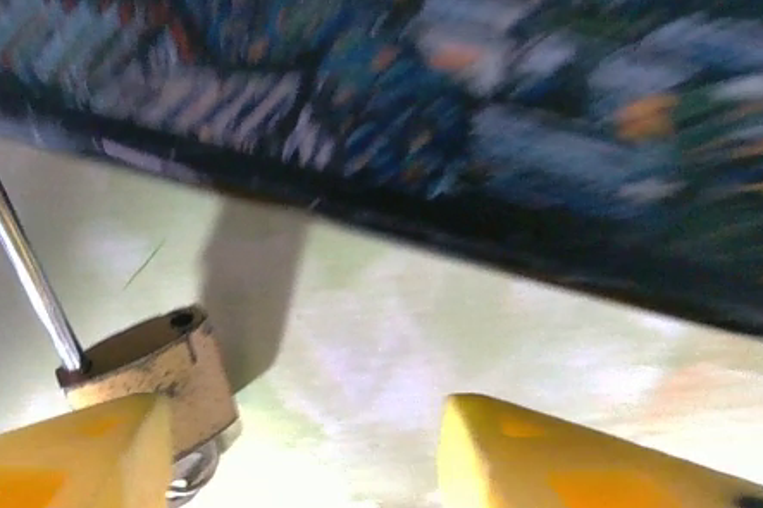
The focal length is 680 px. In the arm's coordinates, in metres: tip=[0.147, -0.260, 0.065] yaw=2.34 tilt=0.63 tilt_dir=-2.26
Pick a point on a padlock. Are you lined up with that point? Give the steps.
Padlock: pixel (167, 355)
Going straight down, the gripper lands at: (325, 341)
Error right in the picture ≈ -0.028 m
Error up in the picture ≈ 0.000 m
Picture right, in the arm's axes = (cos(yaw), sin(yaw)) = (cos(2.34), sin(2.34)) = (-0.696, 0.718)
Picture up, in the arm's axes = (-sin(yaw), cos(yaw)) = (-0.718, -0.696)
Move = error right × picture right + error up × picture up = -0.028 × (-0.696, 0.718) + 0.000 × (-0.718, -0.696) = (0.019, -0.020) m
Goal = tip + move = (0.147, -0.260) + (0.019, -0.020) = (0.166, -0.280) m
Length of the move = √(0.019² + (-0.020)²) = 0.028 m
Lined up (within 0.02 m)? 0.028 ≥ 0.02, so no
